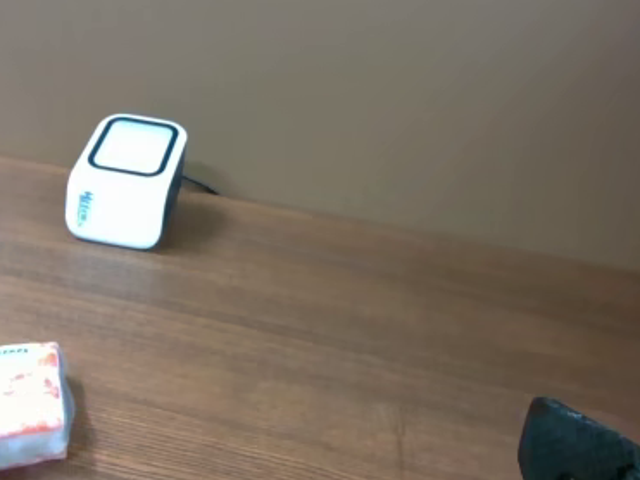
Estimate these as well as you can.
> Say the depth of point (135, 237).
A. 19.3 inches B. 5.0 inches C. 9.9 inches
A
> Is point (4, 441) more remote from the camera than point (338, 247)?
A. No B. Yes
A
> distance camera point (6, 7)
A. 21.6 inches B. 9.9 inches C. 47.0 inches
A
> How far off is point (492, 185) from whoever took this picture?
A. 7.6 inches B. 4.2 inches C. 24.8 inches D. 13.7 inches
C
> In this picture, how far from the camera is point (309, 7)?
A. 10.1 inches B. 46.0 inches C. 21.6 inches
C
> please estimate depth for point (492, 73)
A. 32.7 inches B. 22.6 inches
B
